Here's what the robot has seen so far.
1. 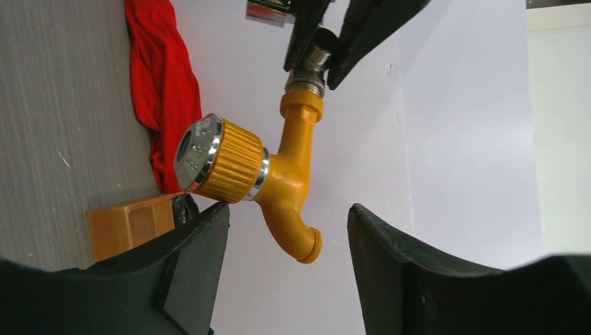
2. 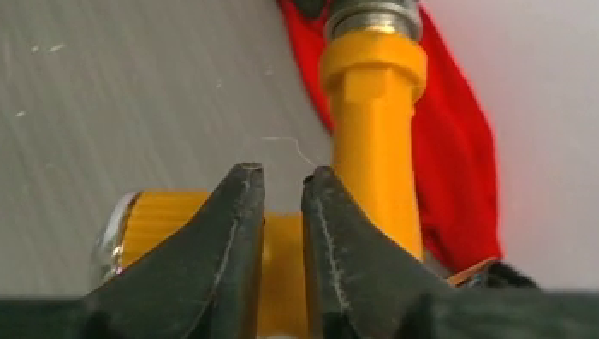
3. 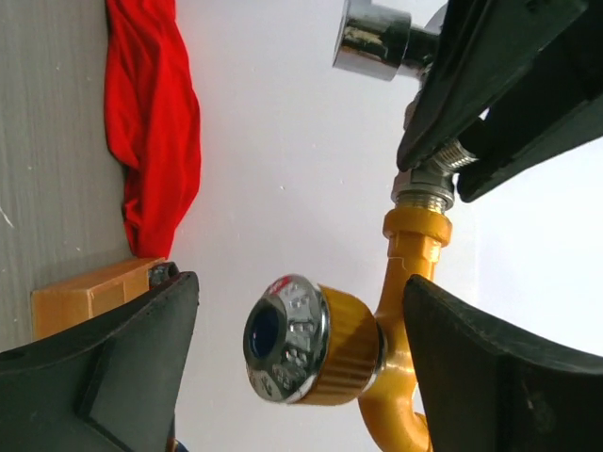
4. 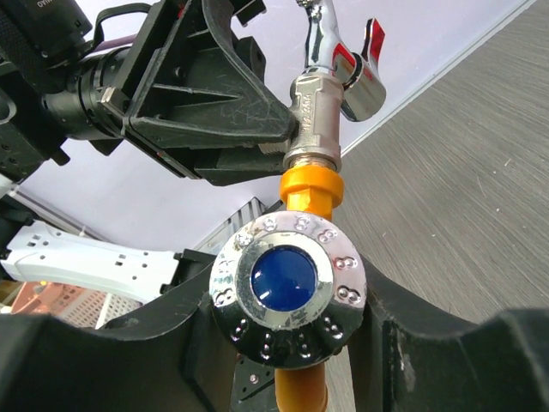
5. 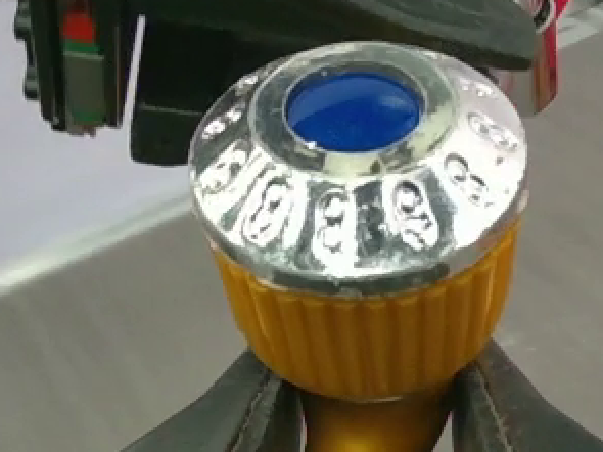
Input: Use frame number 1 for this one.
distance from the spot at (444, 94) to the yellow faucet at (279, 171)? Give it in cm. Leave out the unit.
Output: 73
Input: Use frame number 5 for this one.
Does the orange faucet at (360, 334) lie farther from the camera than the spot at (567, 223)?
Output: no
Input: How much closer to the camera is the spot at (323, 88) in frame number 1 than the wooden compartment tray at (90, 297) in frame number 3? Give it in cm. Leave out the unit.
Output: 17
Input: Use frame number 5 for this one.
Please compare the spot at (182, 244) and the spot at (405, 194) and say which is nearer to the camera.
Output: spot at (405, 194)
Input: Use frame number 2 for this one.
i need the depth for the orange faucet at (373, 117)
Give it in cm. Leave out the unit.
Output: 18
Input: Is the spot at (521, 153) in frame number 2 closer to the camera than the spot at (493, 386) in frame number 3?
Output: no
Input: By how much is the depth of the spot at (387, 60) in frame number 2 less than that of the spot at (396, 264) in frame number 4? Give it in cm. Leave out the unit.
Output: 25
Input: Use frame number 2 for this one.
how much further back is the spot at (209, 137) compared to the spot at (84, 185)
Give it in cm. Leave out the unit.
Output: 10
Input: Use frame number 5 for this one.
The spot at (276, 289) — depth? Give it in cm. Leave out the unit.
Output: 10
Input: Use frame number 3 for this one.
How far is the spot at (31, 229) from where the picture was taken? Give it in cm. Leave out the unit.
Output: 35
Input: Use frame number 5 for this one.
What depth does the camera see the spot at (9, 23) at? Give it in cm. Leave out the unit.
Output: 62
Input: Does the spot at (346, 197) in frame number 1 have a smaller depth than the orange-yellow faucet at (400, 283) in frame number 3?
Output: no
